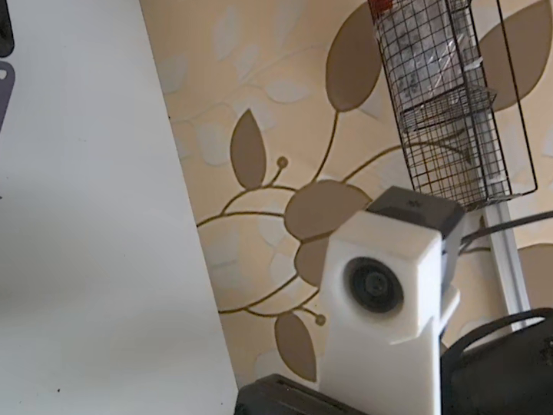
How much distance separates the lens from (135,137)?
0.657m

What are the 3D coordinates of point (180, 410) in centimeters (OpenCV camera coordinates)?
(-11.0, 21.8, 56.5)

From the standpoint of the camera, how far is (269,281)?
31.85 inches

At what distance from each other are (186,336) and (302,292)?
0.749 feet

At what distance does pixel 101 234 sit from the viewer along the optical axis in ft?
1.745

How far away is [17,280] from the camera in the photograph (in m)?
0.409

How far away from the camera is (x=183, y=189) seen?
740 millimetres

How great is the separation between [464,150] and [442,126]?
0.137ft

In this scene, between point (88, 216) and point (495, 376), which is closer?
point (495, 376)

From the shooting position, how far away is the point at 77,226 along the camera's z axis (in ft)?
1.633

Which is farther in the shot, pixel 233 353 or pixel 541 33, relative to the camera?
pixel 233 353

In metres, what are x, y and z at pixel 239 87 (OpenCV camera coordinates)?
(-0.055, -0.164, 0.839)

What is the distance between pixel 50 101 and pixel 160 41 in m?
0.387

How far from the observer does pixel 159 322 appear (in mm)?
580

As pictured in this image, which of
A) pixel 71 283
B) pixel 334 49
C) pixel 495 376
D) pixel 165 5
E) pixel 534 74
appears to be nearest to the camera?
pixel 495 376

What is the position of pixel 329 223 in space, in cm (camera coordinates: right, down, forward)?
(8.3, 2.7, 78.8)

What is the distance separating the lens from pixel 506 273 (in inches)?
26.66

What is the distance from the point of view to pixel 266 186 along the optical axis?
0.819m

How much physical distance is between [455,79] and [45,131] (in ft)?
1.364

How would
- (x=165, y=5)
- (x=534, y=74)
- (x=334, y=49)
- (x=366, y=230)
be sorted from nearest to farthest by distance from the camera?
(x=366, y=230)
(x=534, y=74)
(x=334, y=49)
(x=165, y=5)

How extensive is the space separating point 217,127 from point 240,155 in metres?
0.054

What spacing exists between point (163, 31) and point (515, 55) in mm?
525

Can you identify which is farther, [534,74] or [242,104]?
[242,104]
